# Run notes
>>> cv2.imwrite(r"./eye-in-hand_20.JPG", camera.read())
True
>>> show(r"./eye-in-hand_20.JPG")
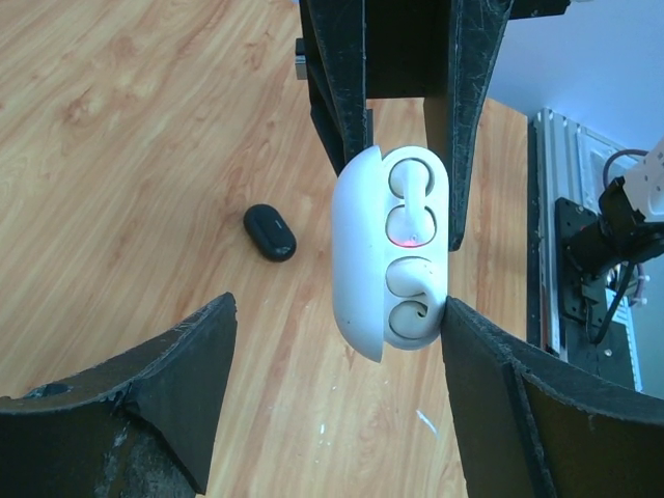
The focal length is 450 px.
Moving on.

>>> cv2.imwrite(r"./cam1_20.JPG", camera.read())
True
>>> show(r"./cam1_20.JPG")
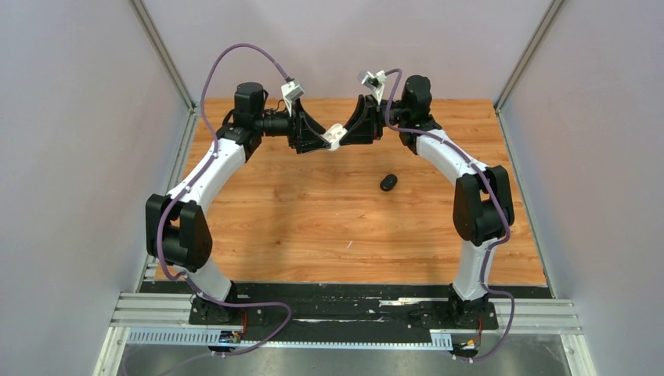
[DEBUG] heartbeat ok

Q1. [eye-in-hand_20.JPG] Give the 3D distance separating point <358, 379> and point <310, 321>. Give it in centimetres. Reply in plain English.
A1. Taking depth into account, point <358, 379> and point <310, 321> are 7.2cm apart.

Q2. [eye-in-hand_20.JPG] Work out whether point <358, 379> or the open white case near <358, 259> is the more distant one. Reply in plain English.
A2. Comparing point <358, 379> with the open white case near <358, 259>, the object at greater depth is point <358, 379>.

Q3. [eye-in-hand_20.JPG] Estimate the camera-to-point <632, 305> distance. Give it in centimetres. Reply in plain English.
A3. The camera sees point <632, 305> at a depth of 60.1cm.

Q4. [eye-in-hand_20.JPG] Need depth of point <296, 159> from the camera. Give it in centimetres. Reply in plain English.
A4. Point <296, 159> has a depth from the camera of 53.9cm.

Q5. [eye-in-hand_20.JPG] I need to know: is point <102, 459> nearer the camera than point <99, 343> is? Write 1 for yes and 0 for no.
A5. 1

